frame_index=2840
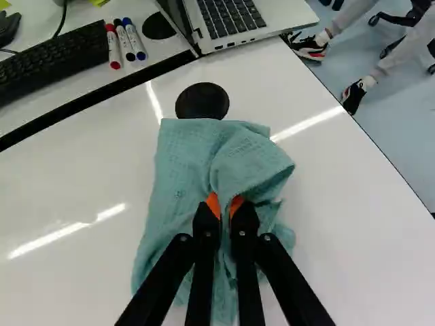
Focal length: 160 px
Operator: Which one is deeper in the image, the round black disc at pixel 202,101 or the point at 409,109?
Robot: the point at 409,109
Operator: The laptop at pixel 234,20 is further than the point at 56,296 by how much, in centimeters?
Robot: about 10.5 cm
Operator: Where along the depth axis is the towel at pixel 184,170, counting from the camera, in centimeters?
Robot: about 19.0 cm
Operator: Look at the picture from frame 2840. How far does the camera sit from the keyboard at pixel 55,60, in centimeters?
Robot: about 28.9 cm
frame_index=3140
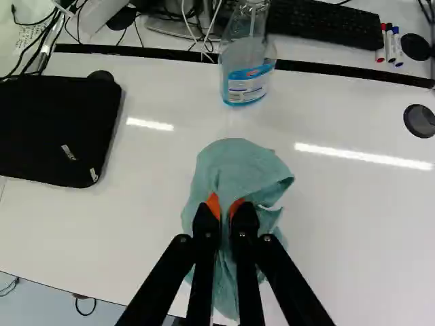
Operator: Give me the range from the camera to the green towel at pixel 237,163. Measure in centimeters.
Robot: about 14.7 cm
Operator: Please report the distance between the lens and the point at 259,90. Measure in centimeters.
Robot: about 35.6 cm
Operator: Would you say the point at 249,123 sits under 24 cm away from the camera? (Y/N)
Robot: N
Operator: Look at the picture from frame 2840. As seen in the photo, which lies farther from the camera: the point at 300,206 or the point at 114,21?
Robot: the point at 114,21
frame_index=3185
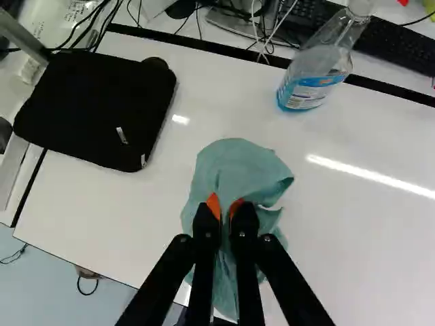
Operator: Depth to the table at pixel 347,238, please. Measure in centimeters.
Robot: about 34.1 cm
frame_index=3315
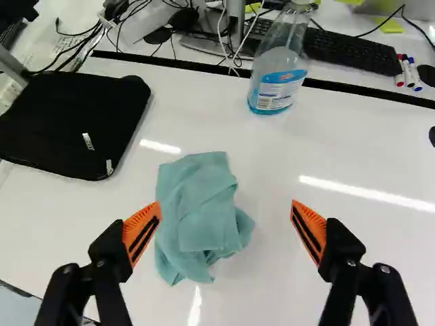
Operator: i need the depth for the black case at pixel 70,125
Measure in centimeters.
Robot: about 33.8 cm
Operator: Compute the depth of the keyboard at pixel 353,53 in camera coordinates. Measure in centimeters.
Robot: about 43.5 cm
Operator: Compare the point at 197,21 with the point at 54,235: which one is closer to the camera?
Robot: the point at 54,235
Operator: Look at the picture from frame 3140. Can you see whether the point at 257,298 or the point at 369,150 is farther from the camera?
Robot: the point at 369,150
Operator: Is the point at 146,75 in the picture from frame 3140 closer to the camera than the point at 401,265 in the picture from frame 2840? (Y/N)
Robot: N
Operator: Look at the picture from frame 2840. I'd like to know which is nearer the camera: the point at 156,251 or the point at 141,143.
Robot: the point at 156,251
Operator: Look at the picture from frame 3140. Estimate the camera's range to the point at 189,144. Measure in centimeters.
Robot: about 37.7 cm
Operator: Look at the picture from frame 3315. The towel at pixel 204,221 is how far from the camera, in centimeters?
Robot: about 25.8 cm
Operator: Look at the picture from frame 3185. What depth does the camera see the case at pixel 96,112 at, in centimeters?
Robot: about 35.1 cm
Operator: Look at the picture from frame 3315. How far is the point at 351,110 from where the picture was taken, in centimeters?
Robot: about 40.4 cm
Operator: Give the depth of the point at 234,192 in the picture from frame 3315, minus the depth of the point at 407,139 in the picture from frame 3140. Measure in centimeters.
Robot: -7.2 cm
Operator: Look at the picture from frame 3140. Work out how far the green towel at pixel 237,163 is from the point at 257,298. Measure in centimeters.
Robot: about 9.7 cm
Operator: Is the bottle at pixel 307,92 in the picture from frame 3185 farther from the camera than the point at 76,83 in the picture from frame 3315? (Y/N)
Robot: N
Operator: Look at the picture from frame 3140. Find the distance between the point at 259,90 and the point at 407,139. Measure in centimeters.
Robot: about 37.4 cm
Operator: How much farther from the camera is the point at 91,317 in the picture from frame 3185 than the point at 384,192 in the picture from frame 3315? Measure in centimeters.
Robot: 69.9 cm
